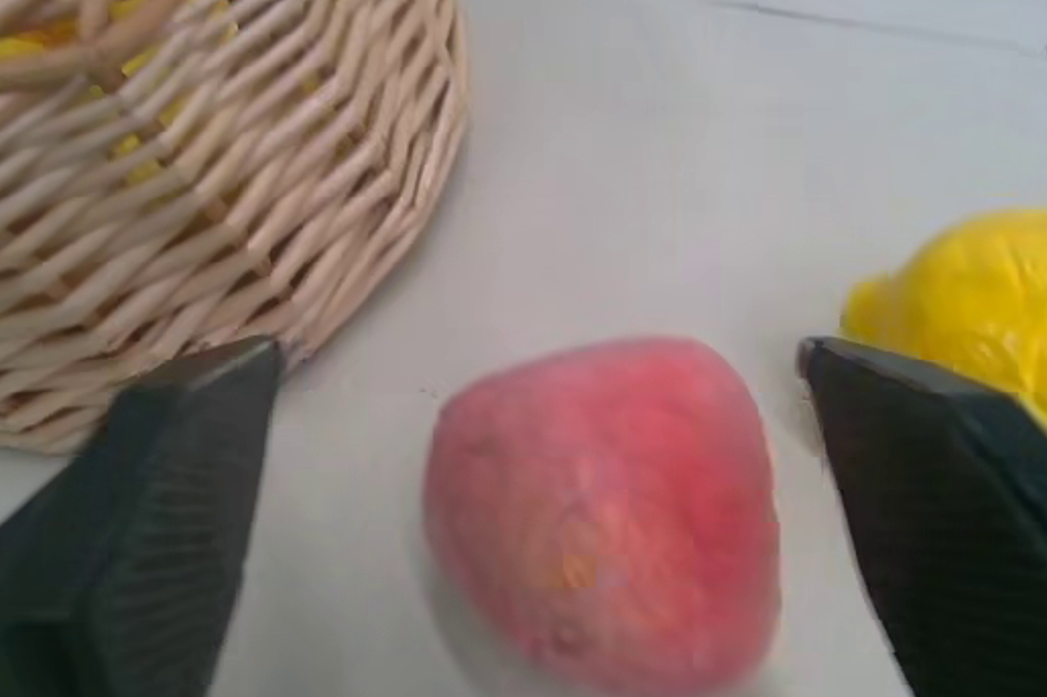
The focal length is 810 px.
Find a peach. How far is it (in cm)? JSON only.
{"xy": [606, 511], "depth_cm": 11.0}
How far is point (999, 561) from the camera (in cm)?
6.5
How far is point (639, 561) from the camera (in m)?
0.108
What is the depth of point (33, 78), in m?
0.115
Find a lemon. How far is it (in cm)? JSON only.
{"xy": [1015, 340], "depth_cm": 12.3}
